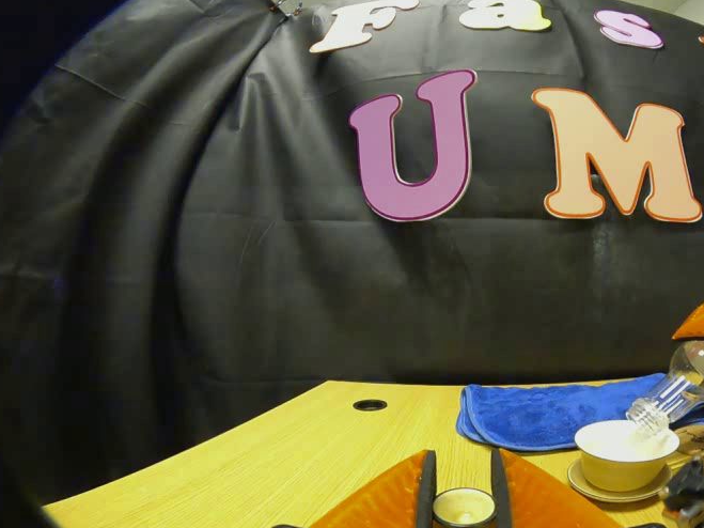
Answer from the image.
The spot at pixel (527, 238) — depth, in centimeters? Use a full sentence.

The distance from the camera to the spot at pixel (527, 238) is 54.3 centimeters.

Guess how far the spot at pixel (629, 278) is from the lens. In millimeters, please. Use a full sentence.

Seen from the camera, the spot at pixel (629, 278) lies at a depth of 458 millimeters.

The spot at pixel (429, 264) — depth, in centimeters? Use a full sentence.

The spot at pixel (429, 264) has a depth from the camera of 61.8 centimeters.

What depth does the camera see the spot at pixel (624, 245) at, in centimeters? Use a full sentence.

The estimated depth of the spot at pixel (624, 245) from the camera is 46.5 centimeters.

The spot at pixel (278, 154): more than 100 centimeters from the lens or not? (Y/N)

N

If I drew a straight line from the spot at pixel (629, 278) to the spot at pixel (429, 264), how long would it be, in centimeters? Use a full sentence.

The spot at pixel (629, 278) and the spot at pixel (429, 264) are 37.7 centimeters apart.

